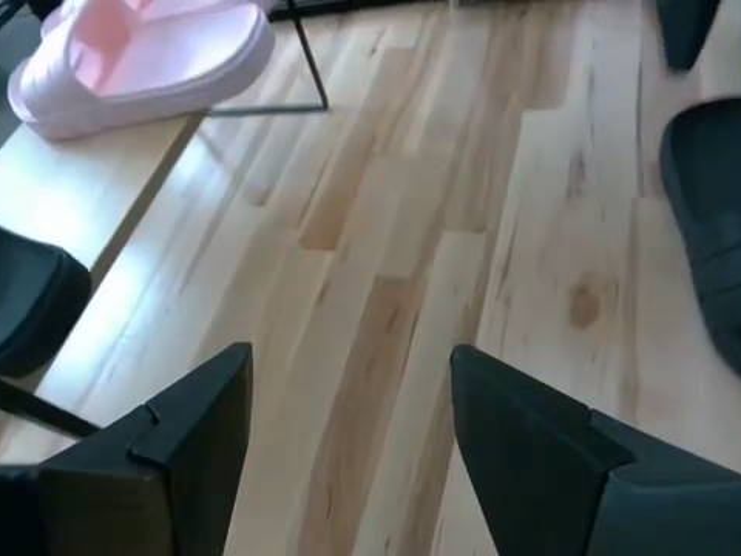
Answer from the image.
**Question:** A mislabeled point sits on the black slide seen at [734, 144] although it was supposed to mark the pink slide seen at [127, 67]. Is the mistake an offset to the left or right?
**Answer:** right

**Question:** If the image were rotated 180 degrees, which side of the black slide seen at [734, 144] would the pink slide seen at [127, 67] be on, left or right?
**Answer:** right

